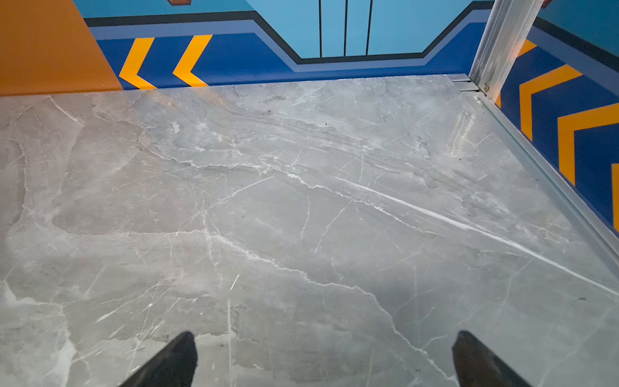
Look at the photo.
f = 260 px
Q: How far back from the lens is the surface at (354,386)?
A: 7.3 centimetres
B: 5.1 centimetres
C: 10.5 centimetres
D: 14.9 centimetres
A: D
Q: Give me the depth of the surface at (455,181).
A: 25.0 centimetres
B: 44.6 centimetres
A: A
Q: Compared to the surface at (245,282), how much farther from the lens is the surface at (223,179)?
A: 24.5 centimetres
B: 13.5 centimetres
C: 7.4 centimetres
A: C
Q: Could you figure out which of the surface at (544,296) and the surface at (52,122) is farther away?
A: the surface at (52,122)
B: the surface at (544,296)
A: A
